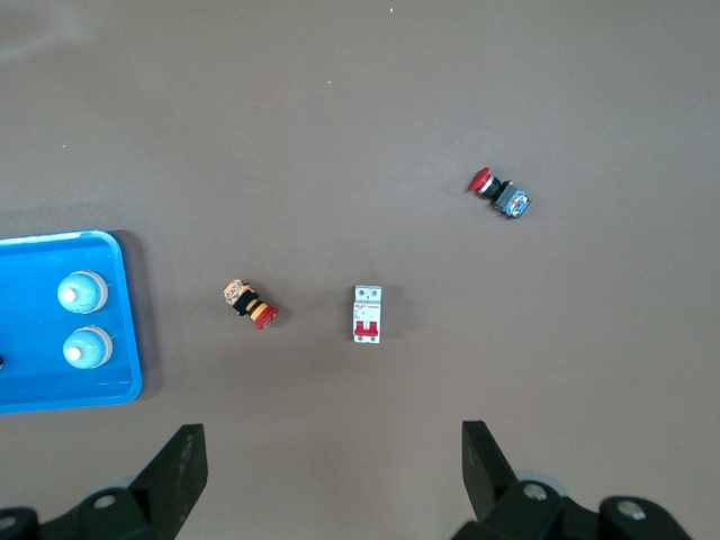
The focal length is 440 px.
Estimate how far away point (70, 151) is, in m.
0.636
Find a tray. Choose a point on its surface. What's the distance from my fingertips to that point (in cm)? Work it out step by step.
Where the fingertips would meet: pixel (334, 430), depth ≈ 16.4 cm
Tray: pixel (38, 381), depth ≈ 68.2 cm
Ahead = object depth - fingertip depth = 68.2 - 16.4 = 51.8 cm
Right of the fingertips ≈ -50.2 cm
Down from the fingertips ≈ 11.5 cm
Straight-line distance = √(ahead² + right² + down²) = √(51.8² + (-50.2)² + 11.5²) = 73.0 cm
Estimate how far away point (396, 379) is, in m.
0.650
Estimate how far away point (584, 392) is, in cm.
63.5
